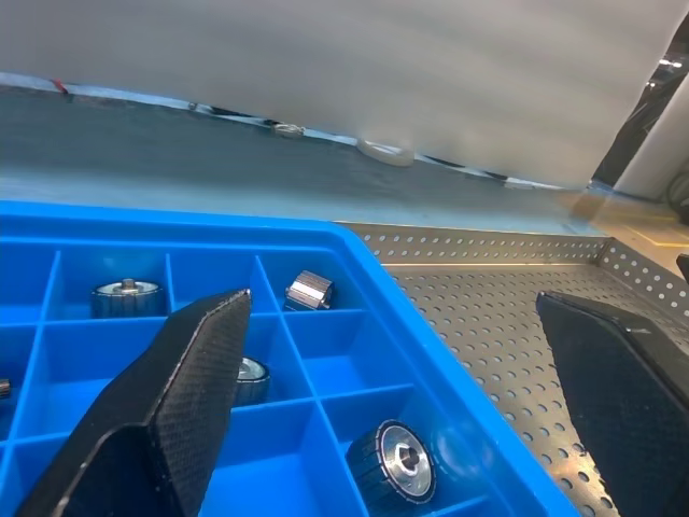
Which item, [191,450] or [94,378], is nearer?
[191,450]

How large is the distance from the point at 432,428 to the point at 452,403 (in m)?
0.016

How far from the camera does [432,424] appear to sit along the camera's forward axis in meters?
0.183

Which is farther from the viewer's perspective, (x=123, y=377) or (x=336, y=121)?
(x=336, y=121)

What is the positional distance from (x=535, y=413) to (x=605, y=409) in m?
0.215

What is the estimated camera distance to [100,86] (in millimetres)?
511

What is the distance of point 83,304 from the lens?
0.218 m

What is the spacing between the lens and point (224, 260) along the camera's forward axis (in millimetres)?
242

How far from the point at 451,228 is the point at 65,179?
342 mm

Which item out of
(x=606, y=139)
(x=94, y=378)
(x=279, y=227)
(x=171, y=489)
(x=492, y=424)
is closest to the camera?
(x=171, y=489)

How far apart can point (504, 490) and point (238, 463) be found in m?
0.105

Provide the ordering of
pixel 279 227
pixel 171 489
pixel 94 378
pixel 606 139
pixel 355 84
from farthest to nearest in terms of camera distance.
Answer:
pixel 606 139 > pixel 355 84 > pixel 279 227 > pixel 94 378 > pixel 171 489

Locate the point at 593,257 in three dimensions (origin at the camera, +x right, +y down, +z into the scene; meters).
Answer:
(0.325, -0.005, 0.549)

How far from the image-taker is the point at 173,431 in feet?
0.209

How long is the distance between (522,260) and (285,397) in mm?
370

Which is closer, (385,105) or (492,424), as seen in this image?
(492,424)

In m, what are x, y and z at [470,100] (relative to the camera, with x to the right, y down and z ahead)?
(0.200, -0.259, 0.670)

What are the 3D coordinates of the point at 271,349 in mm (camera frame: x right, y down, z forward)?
(-38, 44, 213)

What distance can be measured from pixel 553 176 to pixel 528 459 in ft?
2.540

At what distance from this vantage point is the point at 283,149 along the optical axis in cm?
56.3

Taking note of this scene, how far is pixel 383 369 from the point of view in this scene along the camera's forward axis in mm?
215

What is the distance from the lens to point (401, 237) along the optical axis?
380mm

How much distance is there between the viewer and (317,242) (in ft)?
0.873
